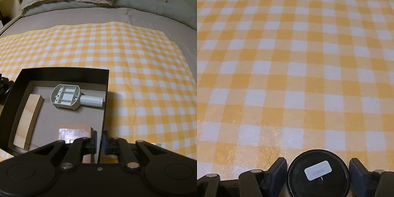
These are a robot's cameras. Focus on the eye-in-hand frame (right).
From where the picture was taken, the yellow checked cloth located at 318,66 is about 22.5 centimeters away.
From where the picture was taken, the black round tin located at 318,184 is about 13.9 centimeters away.
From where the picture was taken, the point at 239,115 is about 18.7 centimeters away.
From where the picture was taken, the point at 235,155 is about 16.5 centimeters away.
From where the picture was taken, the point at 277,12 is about 28.2 centimeters away.
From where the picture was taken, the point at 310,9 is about 28.7 centimeters away.
